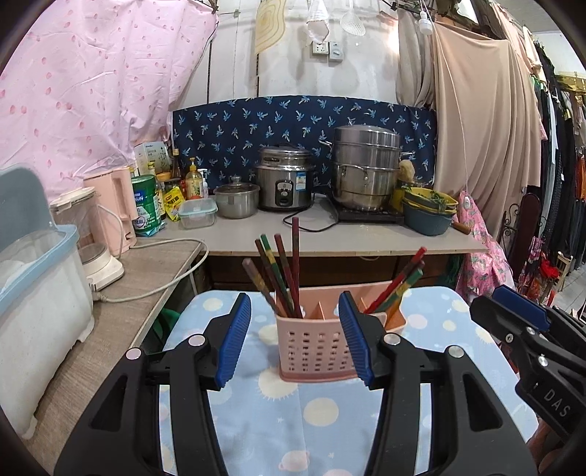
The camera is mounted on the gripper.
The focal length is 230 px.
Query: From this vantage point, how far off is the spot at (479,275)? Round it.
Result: 0.73 meters.
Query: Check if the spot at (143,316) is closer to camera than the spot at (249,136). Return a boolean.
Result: True
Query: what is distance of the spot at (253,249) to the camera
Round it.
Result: 0.65 meters.
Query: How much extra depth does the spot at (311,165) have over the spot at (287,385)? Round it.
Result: 0.62 meters.
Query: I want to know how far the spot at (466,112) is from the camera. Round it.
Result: 0.80 meters.
